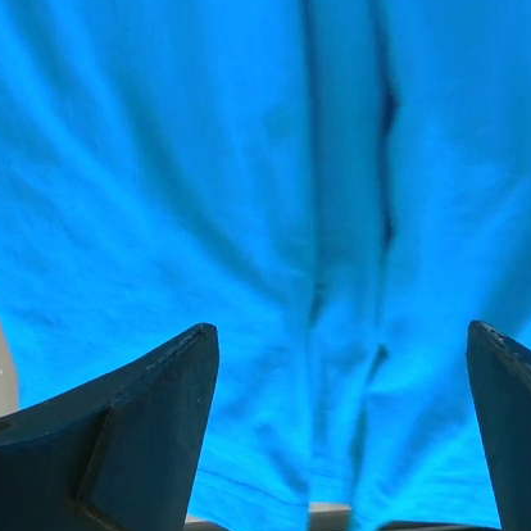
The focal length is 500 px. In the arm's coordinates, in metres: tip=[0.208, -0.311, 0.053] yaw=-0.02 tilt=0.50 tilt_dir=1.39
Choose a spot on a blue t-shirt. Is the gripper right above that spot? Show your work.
Blue t-shirt: pixel (305, 194)
Where the gripper would land: (333, 286)
Error right in the image ≈ -0.009 m
Error up in the image ≈ 0.035 m
Image right, in the arm's axes = (cos(yaw), sin(yaw)) = (cos(-0.02), sin(-0.02)) = (1.000, -0.020)
Image up, in the arm's axes = (-sin(yaw), cos(yaw)) = (0.020, 1.000)
Move = error right × image right + error up × image up = -0.009 × (1.000, -0.020) + 0.035 × (0.020, 1.000) = (-0.008, 0.035) m
New position = tip + move = (0.208, -0.311) + (-0.008, 0.035) = (0.200, -0.276) m
Distance to move = √((-0.008)² + 0.035²) = 0.036 m
Lined up (within 0.02 m)? 0.036 ≥ 0.02, so no
